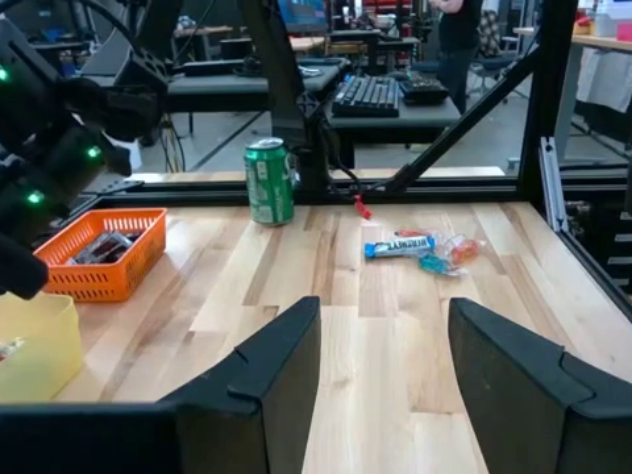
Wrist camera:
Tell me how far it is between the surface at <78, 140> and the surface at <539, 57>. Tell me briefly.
23.0 inches
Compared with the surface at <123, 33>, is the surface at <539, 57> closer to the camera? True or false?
false
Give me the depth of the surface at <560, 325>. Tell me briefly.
Around 16.1 inches.
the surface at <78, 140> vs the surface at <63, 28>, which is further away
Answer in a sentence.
It's the surface at <63, 28>.
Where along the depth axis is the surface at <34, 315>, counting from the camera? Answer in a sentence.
The camera is 16.2 inches from the surface at <34, 315>.
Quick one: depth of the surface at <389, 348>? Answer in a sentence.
Its depth is about 15.8 inches.
